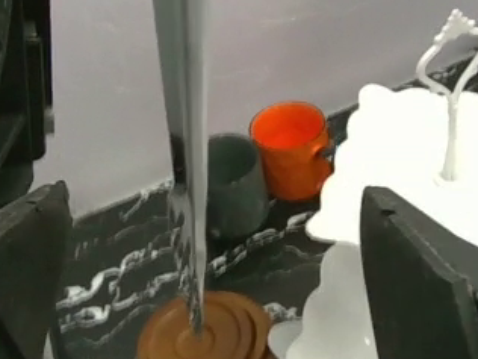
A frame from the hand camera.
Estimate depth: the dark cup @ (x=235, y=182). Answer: Roughly 70.2 cm
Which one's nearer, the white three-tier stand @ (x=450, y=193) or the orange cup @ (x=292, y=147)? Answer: The white three-tier stand
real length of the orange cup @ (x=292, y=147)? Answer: Roughly 11.9 cm
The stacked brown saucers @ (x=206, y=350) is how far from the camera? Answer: Roughly 60.3 cm
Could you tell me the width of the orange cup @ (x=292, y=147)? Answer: Roughly 8.0 cm
